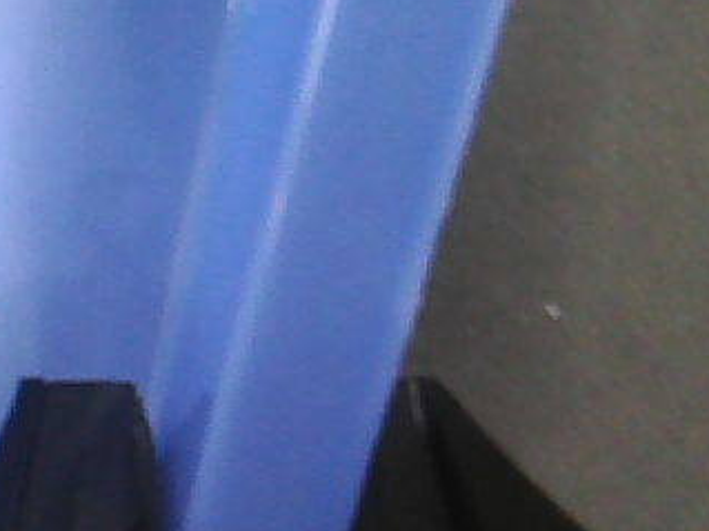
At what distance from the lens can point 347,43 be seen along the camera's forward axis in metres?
0.085

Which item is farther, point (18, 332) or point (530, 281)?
point (530, 281)

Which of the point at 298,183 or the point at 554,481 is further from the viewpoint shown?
the point at 554,481

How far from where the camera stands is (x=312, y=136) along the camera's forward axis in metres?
0.087

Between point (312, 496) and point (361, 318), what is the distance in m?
0.015

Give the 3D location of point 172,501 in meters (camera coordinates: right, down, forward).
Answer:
(-0.016, 0.021, 0.099)

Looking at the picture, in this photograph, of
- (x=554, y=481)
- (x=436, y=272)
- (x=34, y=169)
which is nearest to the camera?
(x=34, y=169)

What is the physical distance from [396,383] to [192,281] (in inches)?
2.01

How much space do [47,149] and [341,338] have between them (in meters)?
0.066

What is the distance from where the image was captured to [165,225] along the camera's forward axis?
14.6 centimetres

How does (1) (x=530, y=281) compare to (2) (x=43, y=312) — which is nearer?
(2) (x=43, y=312)

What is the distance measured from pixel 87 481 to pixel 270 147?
33 mm

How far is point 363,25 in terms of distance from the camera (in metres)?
0.085

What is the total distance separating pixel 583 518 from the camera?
26.6cm

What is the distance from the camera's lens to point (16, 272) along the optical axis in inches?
5.70

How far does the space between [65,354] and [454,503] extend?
75 millimetres

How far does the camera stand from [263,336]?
9.2cm

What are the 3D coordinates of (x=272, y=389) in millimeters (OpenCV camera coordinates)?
(-7, 10, 91)

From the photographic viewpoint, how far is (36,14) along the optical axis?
0.442 feet

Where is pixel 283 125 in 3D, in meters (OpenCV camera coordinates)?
(-0.006, -0.012, 0.093)

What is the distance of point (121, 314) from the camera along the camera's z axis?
149mm

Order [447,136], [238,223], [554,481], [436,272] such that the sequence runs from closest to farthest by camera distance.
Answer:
[447,136] → [238,223] → [436,272] → [554,481]
